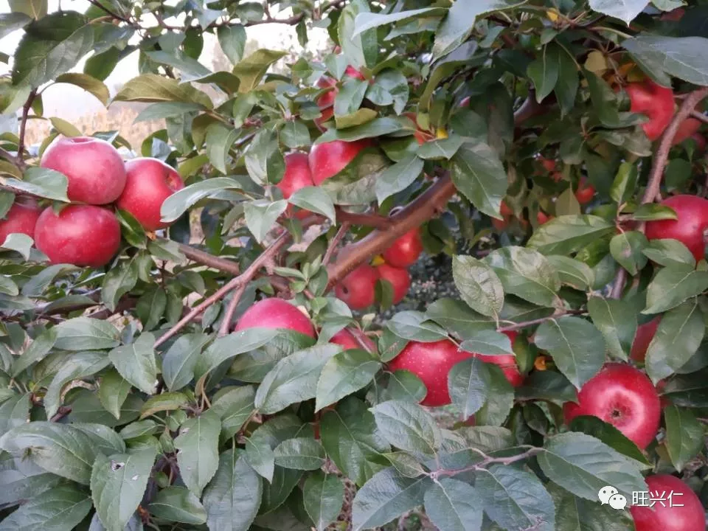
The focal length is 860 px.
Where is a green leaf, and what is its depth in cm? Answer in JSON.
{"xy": [588, 466], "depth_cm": 65.7}
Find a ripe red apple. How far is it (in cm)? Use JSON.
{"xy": [620, 402], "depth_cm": 79.7}
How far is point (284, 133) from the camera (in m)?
0.877
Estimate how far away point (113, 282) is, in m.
0.920
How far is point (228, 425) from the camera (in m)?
0.716
